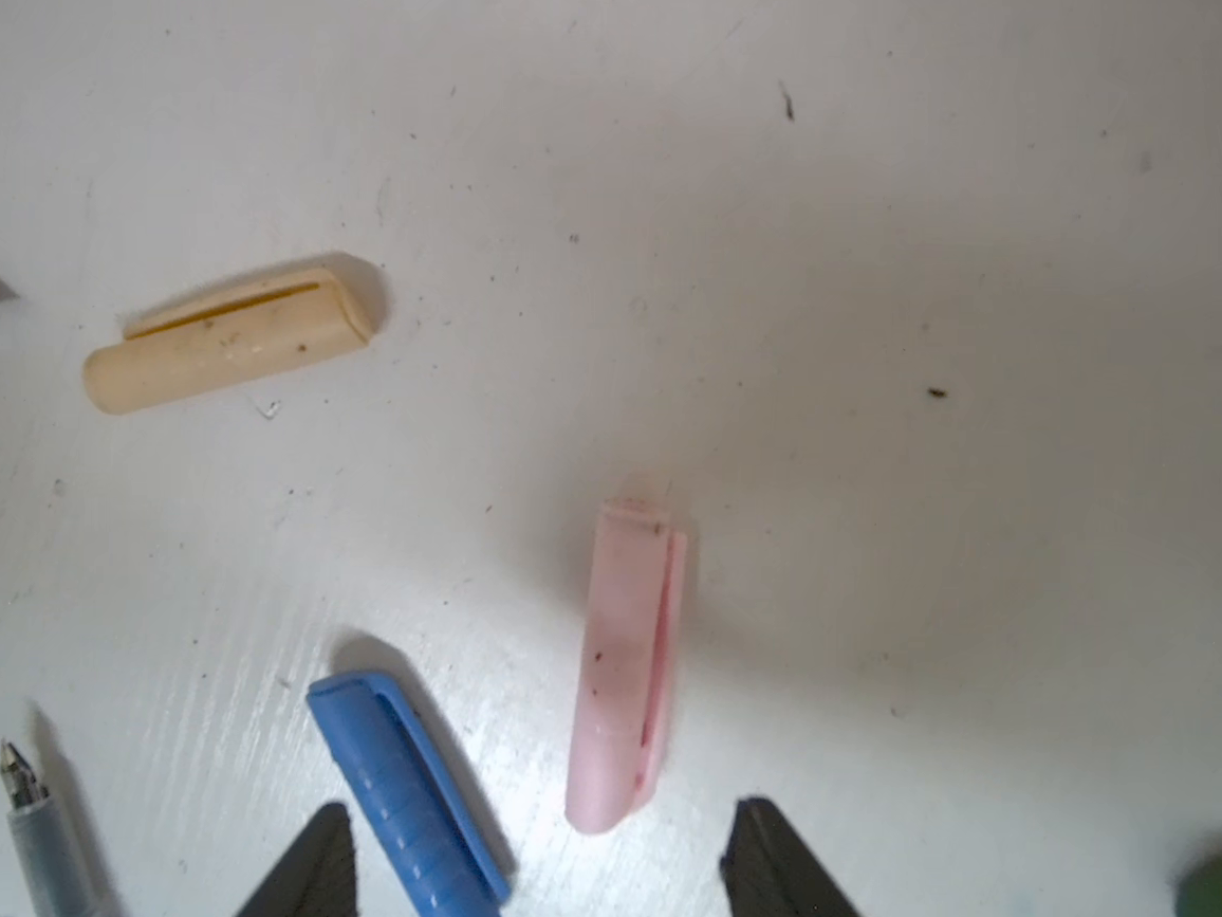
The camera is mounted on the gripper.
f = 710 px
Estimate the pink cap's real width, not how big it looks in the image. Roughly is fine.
18 mm
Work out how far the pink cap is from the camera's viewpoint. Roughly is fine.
136 mm
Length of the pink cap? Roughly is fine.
61 mm
